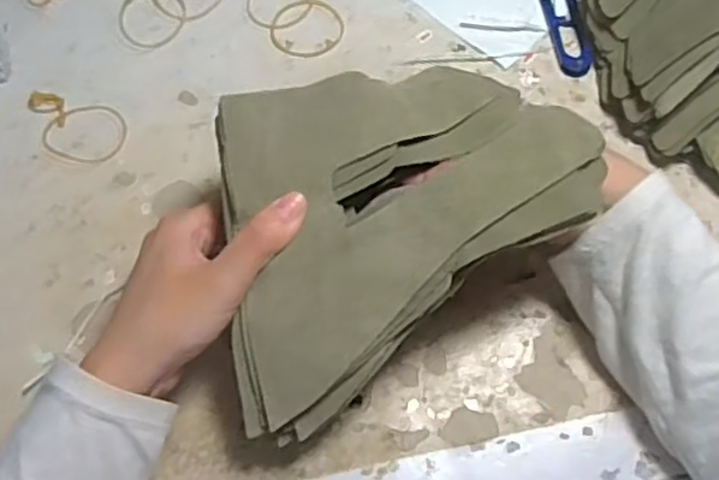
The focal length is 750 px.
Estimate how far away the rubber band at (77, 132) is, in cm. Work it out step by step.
Endpoints: (27, 107), (127, 131)
Physical span ≈ 6.3 cm
Span in pixels = √((127 − 27)² + (131 − 107)²) = 103 px
Distance = focal length × physical span ÷ span in pixels = 750 × 6.3 ÷ 103 = 45.9 cm
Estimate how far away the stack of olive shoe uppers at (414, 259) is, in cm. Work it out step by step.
Endpoints: (222, 205), (602, 205)
Physical span ≈ 17.7 cm
Span in pixels = 602 − 222 = 380 px
Distance = focal length × physical span ÷ span in pixels = 750 × 17.7 ÷ 380 = 34.9 cm
